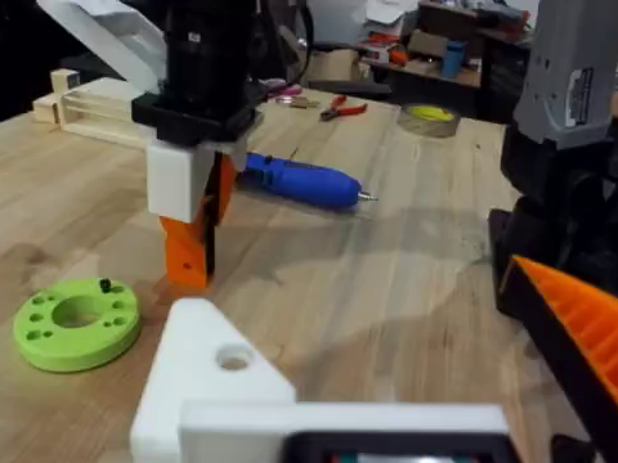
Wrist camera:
How much distance separates the camera from point (5, 272)?
about 407 mm
depth from camera for point (12, 151)
about 605 mm
Straight-line distance, point (5, 272) to point (357, 279)?
about 320 mm
Is the distance from the camera to point (268, 196) greater than the distance to point (357, 279)?
yes
Of point (143, 176) and point (552, 147), which one is farther from the camera?
point (143, 176)
quick q: point (223, 210) under 250 mm from the cam?
no
Measure point (223, 210) to point (12, 151), straight line.
about 388 mm
